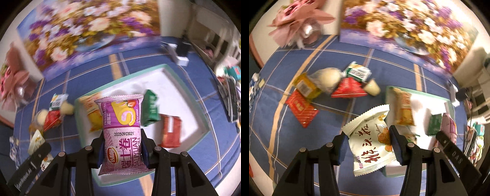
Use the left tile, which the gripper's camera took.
- The purple Swiss roll packet @ (x=123, y=132) nearer to the lens than the yellow packet @ (x=93, y=119)?
A: Yes
B: No
- A: Yes
- The surface at (x=131, y=133) nearer to the lens than the surface at (x=177, y=149)?
A: No
B: Yes
- B: Yes
- The surface at (x=158, y=79) nearer to the lens than the surface at (x=80, y=74)?
A: No
B: Yes
- B: Yes
- What's the camera depth reading for the surface at (x=57, y=97)?
A: 43.9 cm
B: 73.2 cm
C: 26.4 cm
- C: 26.4 cm
- In this picture, how far from the camera is the surface at (x=90, y=89)?
A: 13.3 cm
B: 28.1 cm
- B: 28.1 cm
